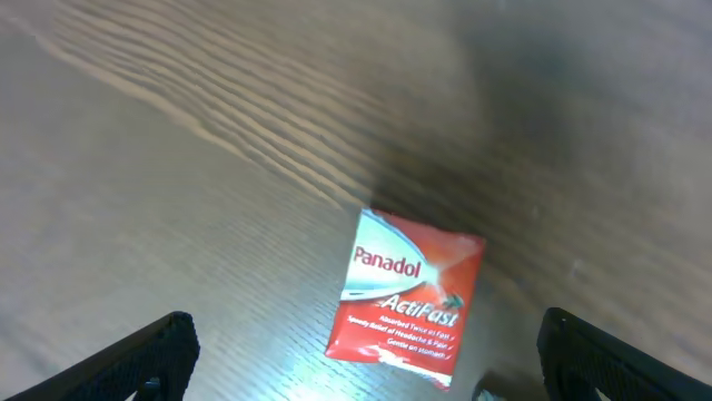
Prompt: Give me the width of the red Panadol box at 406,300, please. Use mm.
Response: About 66 millimetres, judging by the image.

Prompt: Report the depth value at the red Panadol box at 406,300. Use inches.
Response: Maybe 7.5 inches.

